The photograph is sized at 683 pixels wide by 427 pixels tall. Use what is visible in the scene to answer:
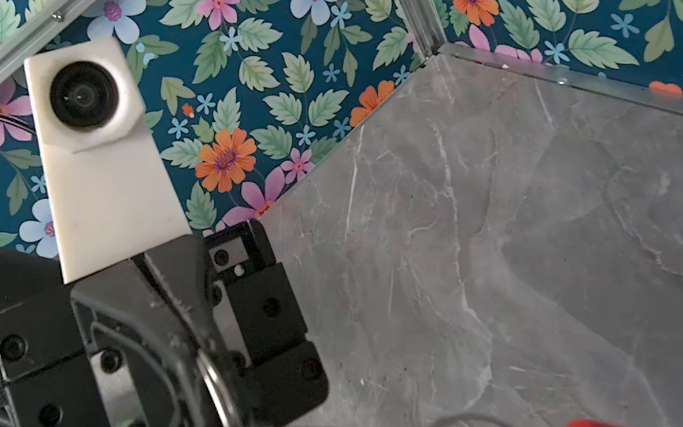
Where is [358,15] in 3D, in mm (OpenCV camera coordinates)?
(23, -294, 793)

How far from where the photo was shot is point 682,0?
0.52m

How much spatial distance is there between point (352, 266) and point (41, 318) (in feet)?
1.59

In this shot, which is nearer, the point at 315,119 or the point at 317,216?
the point at 317,216

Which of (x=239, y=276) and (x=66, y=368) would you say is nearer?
(x=66, y=368)

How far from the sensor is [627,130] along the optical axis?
0.58m

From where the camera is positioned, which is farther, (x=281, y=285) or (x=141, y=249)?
(x=281, y=285)

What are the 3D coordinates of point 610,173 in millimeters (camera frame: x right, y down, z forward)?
(255, -40, 556)

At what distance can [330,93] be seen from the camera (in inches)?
32.42

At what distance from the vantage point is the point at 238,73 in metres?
0.72

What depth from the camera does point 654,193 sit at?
52.5 centimetres

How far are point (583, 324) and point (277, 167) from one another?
48.6cm

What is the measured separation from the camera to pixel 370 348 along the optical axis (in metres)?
0.55

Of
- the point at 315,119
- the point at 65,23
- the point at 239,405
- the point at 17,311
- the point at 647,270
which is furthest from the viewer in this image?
the point at 315,119

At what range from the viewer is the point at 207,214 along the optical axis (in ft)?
2.60

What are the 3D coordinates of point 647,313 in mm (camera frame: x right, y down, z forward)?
(234, 72, 464)

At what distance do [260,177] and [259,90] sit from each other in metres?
0.14

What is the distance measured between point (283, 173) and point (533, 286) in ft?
1.43

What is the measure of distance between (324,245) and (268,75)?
268mm

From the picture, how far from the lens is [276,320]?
193 millimetres

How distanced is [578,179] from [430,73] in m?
0.29

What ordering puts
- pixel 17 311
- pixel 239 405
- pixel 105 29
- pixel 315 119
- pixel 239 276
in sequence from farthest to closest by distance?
pixel 315 119 > pixel 105 29 > pixel 239 276 > pixel 17 311 > pixel 239 405

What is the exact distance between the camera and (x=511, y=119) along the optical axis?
2.165 ft
